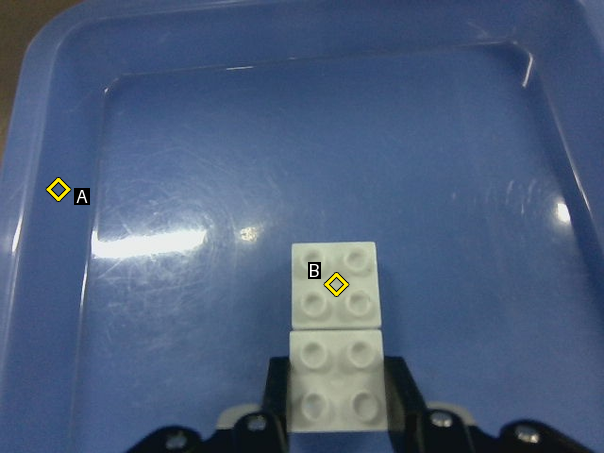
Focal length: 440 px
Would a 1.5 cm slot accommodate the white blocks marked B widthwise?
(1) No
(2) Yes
(1)
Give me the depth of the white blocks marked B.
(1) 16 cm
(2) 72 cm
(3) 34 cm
(1)
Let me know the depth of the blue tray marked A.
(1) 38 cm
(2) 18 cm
(2)
